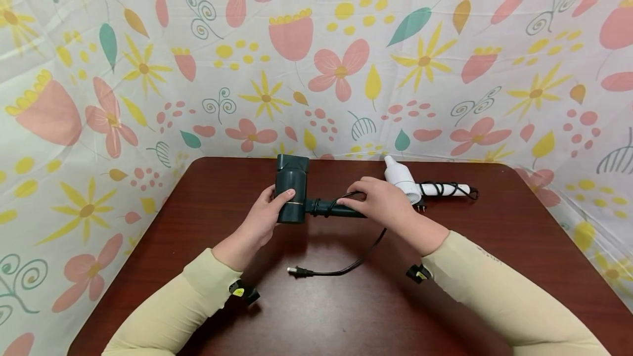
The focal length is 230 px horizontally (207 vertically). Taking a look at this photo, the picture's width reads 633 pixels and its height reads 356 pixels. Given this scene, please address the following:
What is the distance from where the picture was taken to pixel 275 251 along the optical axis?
540mm

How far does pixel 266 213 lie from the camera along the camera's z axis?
0.418 m

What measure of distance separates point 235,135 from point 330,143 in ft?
0.952

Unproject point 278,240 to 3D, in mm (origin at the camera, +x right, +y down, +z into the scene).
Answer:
(-69, 166, 564)

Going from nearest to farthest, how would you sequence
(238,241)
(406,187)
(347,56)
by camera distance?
(238,241) < (347,56) < (406,187)

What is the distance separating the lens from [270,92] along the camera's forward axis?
1.897 feet

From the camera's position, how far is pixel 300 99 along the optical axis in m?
0.586

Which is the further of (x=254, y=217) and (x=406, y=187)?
(x=406, y=187)

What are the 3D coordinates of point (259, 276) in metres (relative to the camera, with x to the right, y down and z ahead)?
(-0.102, 0.232, 0.496)

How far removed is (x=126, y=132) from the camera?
47.2cm

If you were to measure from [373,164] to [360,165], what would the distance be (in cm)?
4.0

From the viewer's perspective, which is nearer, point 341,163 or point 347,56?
point 347,56

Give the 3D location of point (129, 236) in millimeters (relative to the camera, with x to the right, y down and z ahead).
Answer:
(-391, 143, 516)

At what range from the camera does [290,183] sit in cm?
46.8

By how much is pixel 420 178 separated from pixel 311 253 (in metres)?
0.460

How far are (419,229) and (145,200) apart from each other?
575 millimetres

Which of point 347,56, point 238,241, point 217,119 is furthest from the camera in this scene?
point 217,119

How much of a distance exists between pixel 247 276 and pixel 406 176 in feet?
1.542

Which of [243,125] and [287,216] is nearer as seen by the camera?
[287,216]

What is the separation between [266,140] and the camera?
28.22 inches

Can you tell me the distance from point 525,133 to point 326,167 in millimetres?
572

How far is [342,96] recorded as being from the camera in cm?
58.1

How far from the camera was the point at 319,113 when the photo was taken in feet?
2.053
